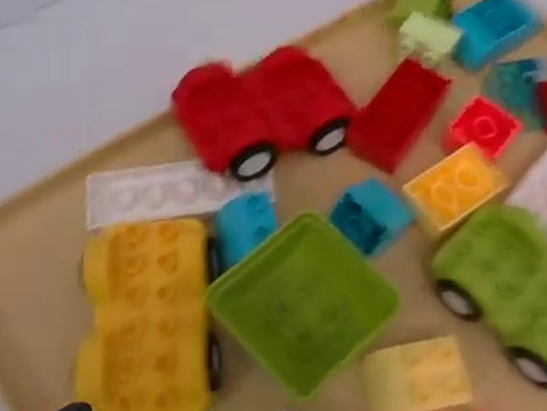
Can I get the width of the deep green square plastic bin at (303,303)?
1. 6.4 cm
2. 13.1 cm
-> 1
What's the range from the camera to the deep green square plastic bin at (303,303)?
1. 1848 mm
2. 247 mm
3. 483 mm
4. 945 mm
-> 2
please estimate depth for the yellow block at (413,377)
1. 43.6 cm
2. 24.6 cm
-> 2
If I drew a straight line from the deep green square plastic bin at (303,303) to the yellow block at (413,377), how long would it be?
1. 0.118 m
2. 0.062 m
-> 2
